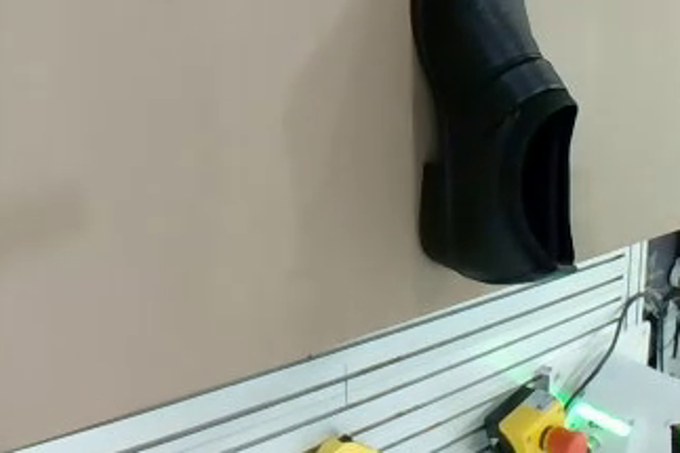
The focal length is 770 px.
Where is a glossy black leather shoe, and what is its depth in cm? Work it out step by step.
Location: (495, 222)
Edge pixels: (427, 77), (553, 73)
Size in pixels = √((553 − 427)² + (77 − 73)²) = 126 px
Physical size ≈ 8.1 cm
Depth = focal length × physical size / size in pixels = 770 × 8.1 / 126 = 49.5 cm
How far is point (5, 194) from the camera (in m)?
0.317
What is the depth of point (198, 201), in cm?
39.6
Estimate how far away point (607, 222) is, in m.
0.699
